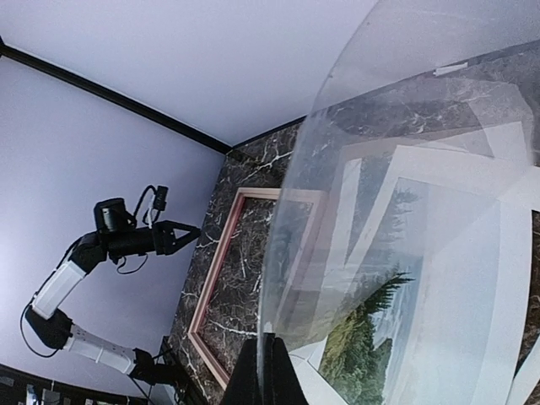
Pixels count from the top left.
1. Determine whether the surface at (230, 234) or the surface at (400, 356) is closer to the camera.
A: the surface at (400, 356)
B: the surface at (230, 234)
A
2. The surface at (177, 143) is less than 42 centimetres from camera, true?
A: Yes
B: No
B
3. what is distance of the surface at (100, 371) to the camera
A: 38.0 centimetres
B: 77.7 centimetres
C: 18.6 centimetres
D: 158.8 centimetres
B
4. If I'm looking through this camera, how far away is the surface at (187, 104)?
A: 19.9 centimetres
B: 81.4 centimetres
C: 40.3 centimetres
B
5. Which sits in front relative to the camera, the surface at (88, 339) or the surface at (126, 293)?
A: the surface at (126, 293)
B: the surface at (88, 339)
B
